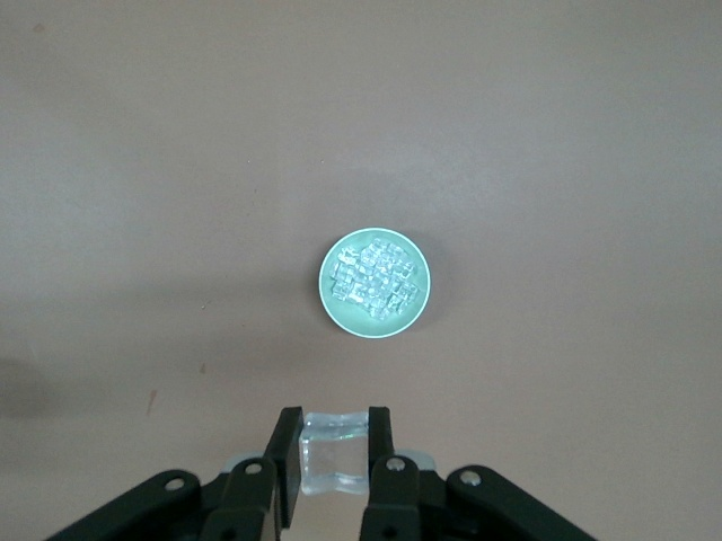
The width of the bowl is 0.135 m.
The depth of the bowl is 0.538 m.
